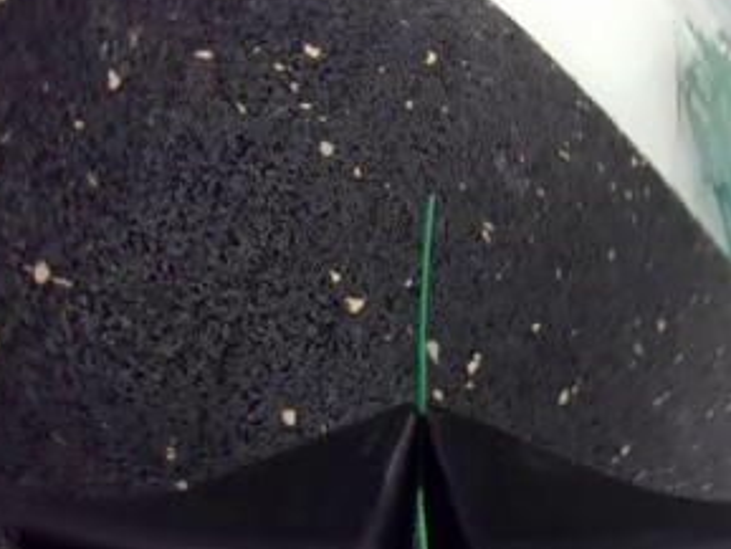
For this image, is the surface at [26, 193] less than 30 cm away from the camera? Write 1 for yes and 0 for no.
1
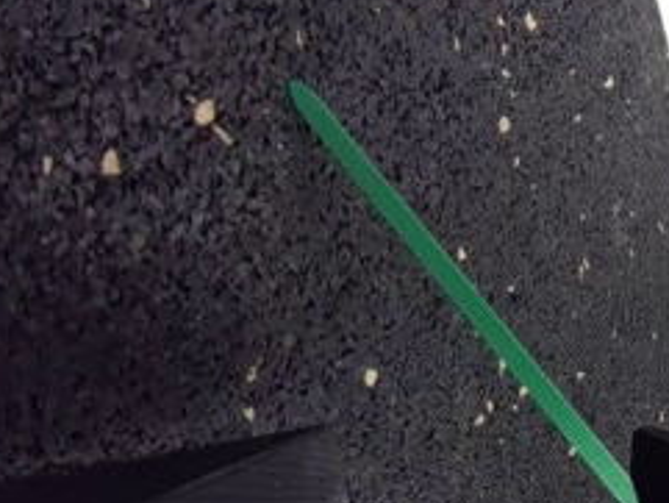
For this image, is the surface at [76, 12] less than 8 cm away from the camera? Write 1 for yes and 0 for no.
0
